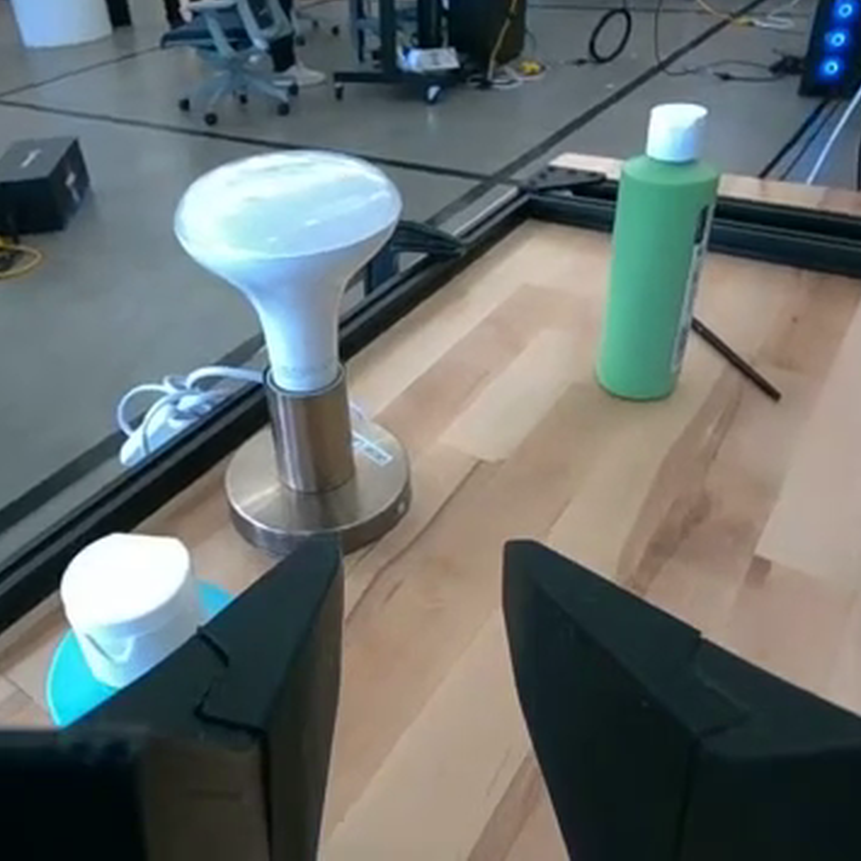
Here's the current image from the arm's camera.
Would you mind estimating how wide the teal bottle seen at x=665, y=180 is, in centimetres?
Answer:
~4.5 cm
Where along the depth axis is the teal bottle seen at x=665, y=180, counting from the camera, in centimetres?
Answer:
~39.7 cm
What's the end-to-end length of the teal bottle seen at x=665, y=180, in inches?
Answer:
~6.4 in
